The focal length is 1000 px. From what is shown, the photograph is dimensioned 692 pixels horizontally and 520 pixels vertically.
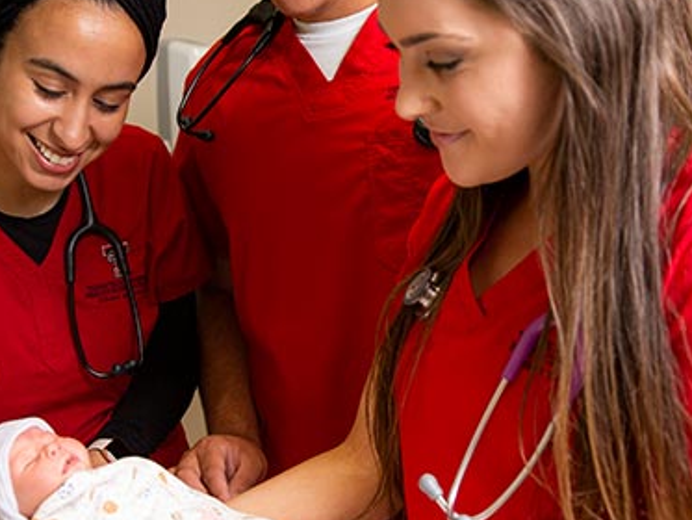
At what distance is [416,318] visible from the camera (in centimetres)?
106

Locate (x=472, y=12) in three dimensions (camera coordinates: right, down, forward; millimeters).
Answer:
(98, -193, 771)

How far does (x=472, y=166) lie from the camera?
2.75ft

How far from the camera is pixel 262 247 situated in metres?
1.38

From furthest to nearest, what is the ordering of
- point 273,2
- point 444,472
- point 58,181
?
point 273,2
point 58,181
point 444,472

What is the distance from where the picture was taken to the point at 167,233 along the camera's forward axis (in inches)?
53.4

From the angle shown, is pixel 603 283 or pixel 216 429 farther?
pixel 216 429

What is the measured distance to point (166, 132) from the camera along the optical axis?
2222 millimetres

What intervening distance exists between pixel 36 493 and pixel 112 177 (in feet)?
1.55

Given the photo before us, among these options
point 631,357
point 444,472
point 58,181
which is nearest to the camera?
point 631,357

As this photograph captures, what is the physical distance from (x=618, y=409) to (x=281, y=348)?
27.1 inches

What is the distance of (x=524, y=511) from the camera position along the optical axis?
2.95ft

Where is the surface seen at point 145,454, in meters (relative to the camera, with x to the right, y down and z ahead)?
(-0.25, 0.24, 1.29)

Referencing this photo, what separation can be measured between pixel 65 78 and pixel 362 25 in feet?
1.43

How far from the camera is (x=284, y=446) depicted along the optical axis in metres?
1.46

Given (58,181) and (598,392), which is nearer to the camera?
(598,392)

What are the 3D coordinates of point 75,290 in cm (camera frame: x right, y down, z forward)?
(-34, 4, 126)

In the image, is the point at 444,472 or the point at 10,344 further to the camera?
the point at 10,344

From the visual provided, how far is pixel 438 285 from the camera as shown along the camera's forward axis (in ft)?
3.39

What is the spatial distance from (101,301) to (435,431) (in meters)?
0.51

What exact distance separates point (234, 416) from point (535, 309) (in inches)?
25.0

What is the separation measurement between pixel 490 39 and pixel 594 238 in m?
0.17

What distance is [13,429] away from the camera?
1.02 meters
